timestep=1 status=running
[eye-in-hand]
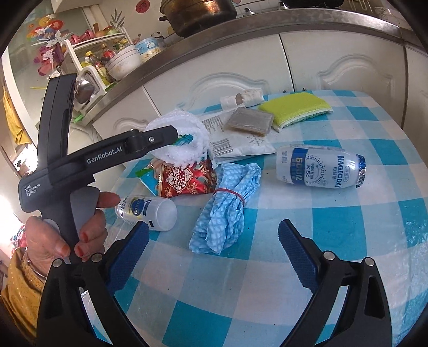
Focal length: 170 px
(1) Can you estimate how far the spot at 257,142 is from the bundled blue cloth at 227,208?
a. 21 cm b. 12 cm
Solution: b. 12 cm
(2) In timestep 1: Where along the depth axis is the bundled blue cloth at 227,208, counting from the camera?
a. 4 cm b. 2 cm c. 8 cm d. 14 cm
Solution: d. 14 cm
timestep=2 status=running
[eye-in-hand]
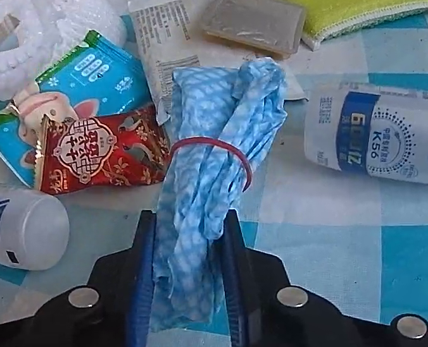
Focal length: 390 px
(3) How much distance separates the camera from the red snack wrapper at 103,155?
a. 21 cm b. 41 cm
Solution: a. 21 cm
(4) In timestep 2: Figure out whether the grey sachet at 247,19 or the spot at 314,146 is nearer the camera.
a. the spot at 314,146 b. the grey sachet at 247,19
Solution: a. the spot at 314,146
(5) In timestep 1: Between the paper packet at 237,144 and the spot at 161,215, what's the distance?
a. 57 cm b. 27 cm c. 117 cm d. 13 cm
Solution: d. 13 cm
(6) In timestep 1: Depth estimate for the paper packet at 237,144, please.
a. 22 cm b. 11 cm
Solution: a. 22 cm
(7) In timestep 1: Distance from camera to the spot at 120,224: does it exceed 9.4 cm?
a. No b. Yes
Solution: b. Yes
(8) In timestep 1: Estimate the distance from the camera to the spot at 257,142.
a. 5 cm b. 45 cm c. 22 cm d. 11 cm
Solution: c. 22 cm
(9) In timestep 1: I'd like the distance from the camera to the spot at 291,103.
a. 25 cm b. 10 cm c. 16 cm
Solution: a. 25 cm
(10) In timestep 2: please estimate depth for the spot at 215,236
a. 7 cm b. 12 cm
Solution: b. 12 cm
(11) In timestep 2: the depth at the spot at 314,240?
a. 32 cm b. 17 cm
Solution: b. 17 cm
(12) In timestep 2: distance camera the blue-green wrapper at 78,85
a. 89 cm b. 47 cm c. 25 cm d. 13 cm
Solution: c. 25 cm
